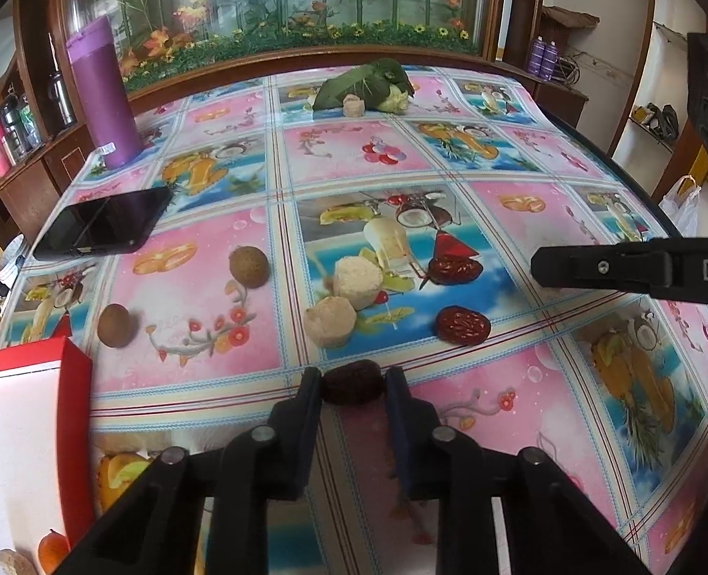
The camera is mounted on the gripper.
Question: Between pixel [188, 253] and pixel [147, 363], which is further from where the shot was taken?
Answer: Pixel [188, 253].

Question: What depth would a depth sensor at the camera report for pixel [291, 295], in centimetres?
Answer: Roughly 16.7 cm.

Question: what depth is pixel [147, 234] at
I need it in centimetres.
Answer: Roughly 19.7 cm.

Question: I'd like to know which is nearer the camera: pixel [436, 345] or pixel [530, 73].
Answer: Pixel [436, 345].

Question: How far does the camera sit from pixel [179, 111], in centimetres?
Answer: Roughly 36.5 cm.

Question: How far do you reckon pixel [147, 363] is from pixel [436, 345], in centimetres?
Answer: Roughly 15.8 cm.

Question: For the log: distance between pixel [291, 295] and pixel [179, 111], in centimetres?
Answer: Roughly 42.6 cm.

